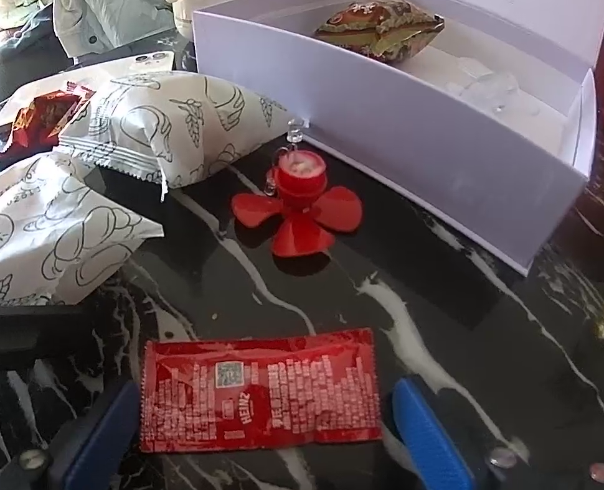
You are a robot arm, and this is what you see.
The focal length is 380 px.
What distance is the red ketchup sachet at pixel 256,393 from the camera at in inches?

4.5 inches.

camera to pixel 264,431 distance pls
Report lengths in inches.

4.2 inches.

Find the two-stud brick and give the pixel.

I'd need a view that shows the two-stud brick, and this one doesn't.

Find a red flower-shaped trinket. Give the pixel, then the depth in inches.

300,206, 6.1 inches

